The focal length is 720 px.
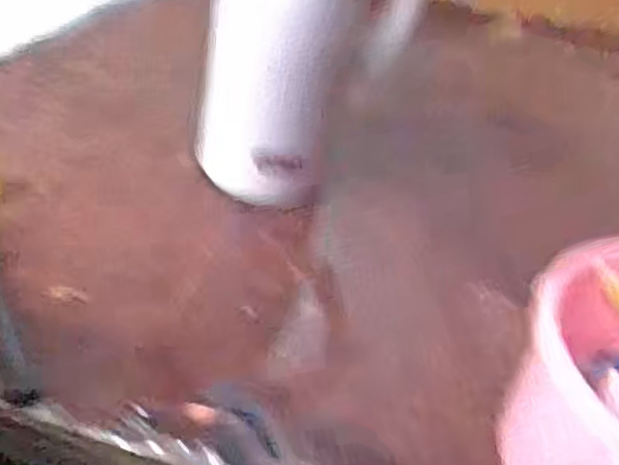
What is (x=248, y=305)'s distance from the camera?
629 mm

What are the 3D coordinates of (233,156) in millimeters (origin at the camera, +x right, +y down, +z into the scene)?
(-78, -77, 721)

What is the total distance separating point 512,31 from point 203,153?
0.67m

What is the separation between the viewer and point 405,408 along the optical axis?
59.5 cm

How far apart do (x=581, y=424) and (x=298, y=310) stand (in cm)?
26.2

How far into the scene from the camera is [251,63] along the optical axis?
677 mm

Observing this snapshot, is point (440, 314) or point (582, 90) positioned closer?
point (440, 314)

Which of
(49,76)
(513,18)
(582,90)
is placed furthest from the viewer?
(513,18)

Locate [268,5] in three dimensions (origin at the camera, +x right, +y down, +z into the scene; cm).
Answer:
(-3.8, -20.7, 65.0)

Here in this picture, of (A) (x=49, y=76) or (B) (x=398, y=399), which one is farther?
(A) (x=49, y=76)

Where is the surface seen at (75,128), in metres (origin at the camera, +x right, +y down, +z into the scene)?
(-0.275, -0.122, 0.808)

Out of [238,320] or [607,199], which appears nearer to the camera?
[238,320]

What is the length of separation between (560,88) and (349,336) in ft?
2.18

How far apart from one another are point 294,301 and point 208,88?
0.23m

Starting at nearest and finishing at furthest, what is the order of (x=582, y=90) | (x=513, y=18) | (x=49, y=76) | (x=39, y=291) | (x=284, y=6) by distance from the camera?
(x=39, y=291), (x=284, y=6), (x=49, y=76), (x=582, y=90), (x=513, y=18)

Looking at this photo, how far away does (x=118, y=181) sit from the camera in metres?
0.72

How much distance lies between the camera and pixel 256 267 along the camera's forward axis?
659 mm

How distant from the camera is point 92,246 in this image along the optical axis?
24.35 inches

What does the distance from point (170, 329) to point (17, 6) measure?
65.3cm

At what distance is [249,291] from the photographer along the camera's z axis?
63.9 cm

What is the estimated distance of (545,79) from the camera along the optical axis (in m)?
1.14

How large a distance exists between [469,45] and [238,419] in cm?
94.3

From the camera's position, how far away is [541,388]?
47.1cm
